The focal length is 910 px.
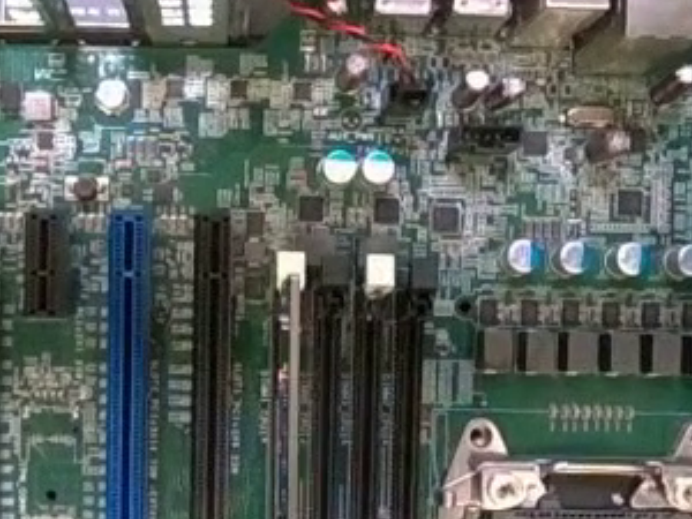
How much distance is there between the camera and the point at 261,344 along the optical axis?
226 mm

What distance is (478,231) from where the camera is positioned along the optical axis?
236 millimetres

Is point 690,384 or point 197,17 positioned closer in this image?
point 197,17

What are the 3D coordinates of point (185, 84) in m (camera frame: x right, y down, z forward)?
(-0.040, -0.043, 0.230)

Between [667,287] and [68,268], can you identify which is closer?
[68,268]

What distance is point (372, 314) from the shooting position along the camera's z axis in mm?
225

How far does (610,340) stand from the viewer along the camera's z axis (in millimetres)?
233

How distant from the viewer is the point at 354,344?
8.91 inches

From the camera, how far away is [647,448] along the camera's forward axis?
237 mm

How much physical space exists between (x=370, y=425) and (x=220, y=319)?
4.6 cm

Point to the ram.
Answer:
[287, 494]

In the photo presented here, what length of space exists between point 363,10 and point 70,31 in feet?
0.234

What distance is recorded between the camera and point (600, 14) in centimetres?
21.9

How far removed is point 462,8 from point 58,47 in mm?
97

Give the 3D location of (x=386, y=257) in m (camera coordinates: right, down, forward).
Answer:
(0.009, 0.000, 0.214)

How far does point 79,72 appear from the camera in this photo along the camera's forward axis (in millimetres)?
226

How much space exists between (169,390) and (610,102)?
0.131 metres
